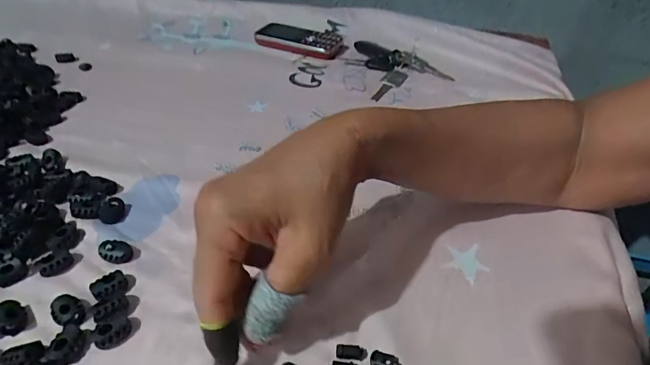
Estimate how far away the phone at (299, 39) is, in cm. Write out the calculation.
Edges: (256, 31), (346, 49)
Physical size across the line of sight ≈ 13.1 cm
Apparent size = sqrt((346 - 256)^2 + (49 - 31)^2) = 92 px
Focal length ≈ 410 px
Distance from the camera = focal length * physical size / apparent size = 410 * 13.1 / 92 = 58.4 cm
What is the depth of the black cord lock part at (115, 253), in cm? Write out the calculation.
Edges: (97, 248), (133, 255)
Physical size across the line of sight ≈ 2.6 cm
Apparent size = sqrt((133 - 97)^2 + (255 - 248)^2) = 37 px
Distance from the camera = focal length * physical size / apparent size = 410 * 2.6 / 37 = 28.8 cm
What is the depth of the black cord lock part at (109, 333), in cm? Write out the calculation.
Edges: (92, 338), (132, 328)
Physical size across the line of sight ≈ 2.5 cm
Apparent size = sqrt((132 - 92)^2 + (338 - 328)^2) = 41 px
Distance from the camera = focal length * physical size / apparent size = 410 * 2.5 / 41 = 25.0 cm
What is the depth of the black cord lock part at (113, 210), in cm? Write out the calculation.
Edges: (98, 210), (126, 210)
Physical size across the line of sight ≈ 2.2 cm
Apparent size = 126 - 98 = 28 px
Distance from the camera = focal length * physical size / apparent size = 410 * 2.2 / 28 = 32.2 cm
